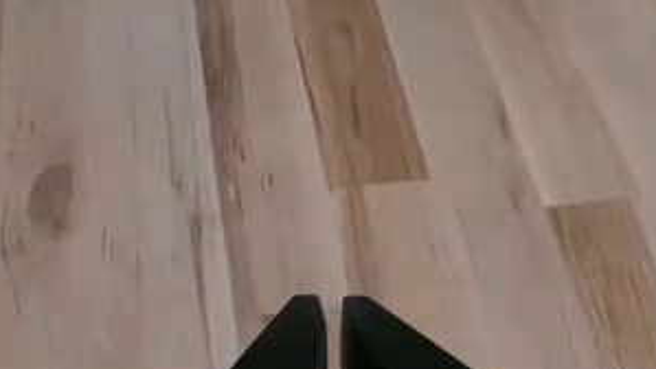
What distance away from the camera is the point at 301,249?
0.899 ft

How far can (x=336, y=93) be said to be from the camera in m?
0.316

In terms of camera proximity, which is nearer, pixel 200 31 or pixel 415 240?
pixel 415 240

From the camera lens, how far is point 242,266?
267 mm

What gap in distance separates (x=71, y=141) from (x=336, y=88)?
4.59 inches

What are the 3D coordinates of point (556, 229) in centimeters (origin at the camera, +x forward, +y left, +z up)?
(29.4, -9.1, -1.8)

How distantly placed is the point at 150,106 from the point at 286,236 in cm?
8.3

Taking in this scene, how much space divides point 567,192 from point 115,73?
0.199 meters

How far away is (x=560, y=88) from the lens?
0.334 metres

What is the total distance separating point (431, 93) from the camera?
32.3 cm

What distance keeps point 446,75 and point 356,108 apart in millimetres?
47

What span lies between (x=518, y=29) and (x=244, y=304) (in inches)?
7.57

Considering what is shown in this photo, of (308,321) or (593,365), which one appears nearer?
(308,321)

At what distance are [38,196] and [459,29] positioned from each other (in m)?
0.206

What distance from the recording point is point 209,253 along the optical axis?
0.880ft

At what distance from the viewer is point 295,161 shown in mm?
295

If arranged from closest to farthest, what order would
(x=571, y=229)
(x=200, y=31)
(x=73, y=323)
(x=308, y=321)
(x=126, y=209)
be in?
(x=308, y=321), (x=73, y=323), (x=126, y=209), (x=571, y=229), (x=200, y=31)

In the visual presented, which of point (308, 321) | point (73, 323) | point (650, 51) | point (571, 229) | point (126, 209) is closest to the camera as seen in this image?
point (308, 321)

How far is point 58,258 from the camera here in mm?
258

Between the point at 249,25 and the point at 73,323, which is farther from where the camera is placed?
the point at 249,25

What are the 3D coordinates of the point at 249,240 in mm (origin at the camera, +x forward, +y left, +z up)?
(273, 31, -22)

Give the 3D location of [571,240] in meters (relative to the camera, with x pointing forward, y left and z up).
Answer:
(0.293, -0.097, -0.023)

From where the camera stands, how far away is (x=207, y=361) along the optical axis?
0.246 metres
